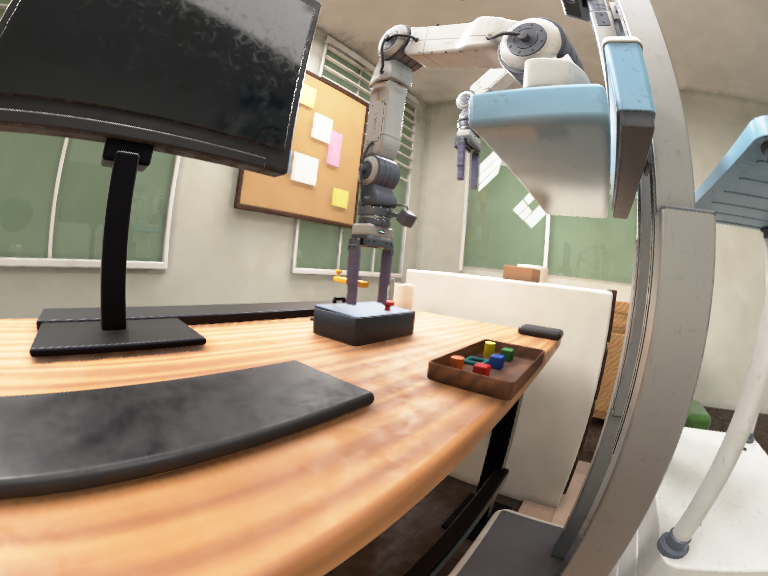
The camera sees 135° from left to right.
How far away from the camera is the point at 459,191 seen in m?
3.41

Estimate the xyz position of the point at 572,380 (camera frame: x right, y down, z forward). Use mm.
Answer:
(685, 336, 1020)

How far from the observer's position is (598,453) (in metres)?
0.55

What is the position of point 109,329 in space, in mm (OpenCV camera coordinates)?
(-486, 74, 433)

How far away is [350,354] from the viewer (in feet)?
1.95

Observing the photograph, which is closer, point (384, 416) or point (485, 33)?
point (384, 416)

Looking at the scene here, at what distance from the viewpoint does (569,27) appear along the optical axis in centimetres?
171.0

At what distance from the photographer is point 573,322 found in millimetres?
1028

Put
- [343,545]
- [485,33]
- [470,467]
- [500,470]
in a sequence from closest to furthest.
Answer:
[343,545], [485,33], [500,470], [470,467]

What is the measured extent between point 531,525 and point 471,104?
1.05 m

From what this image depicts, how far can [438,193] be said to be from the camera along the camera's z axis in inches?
140.55

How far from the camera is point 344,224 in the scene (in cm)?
270.5

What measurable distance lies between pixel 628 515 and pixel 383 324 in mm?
594

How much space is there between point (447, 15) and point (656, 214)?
2641 millimetres

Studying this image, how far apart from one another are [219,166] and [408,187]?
2127 millimetres

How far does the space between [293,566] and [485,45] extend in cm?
62.1

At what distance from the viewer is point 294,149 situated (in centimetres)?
219.8

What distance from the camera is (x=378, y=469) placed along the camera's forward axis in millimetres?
246

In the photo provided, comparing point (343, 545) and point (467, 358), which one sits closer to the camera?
point (343, 545)

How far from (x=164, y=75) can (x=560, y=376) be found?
1426 millimetres

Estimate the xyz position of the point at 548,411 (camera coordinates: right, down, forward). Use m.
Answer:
(0.622, 0.467, 1.069)

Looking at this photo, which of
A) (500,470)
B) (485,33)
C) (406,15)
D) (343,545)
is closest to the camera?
(343,545)

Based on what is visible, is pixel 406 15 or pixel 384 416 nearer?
pixel 384 416
